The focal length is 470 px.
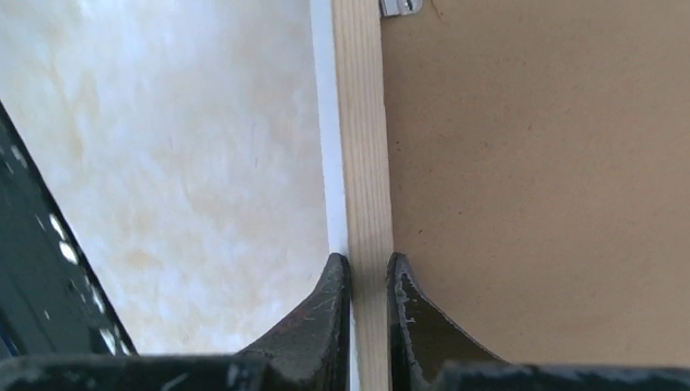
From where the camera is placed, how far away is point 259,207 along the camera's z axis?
0.946 feet

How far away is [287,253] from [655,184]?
0.21m

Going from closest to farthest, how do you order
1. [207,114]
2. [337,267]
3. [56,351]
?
[337,267], [207,114], [56,351]

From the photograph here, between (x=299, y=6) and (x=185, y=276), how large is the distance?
0.17m

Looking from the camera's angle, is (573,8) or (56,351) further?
(56,351)

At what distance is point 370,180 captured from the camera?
0.14 metres

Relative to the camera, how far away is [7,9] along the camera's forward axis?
0.909 ft

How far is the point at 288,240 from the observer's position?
0.29 m

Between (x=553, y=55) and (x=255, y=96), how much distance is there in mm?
163

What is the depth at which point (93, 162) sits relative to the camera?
0.29 metres

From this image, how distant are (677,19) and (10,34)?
356 mm

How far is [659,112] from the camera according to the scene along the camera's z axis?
228 mm

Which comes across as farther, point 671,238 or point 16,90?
point 16,90

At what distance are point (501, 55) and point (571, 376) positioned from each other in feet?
0.65

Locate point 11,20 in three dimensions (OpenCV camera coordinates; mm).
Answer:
(-185, -97, 278)

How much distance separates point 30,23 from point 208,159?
122mm

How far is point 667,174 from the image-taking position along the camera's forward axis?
0.24 metres

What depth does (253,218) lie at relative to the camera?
0.29 m

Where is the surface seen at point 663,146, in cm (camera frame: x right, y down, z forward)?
(16.6, -2.6, 23.2)

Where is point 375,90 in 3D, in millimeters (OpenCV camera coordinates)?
(9, -30, 137)

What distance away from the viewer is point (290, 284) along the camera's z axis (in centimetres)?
29.5

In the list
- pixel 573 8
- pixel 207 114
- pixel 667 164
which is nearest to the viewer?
pixel 573 8

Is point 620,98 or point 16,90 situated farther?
point 16,90
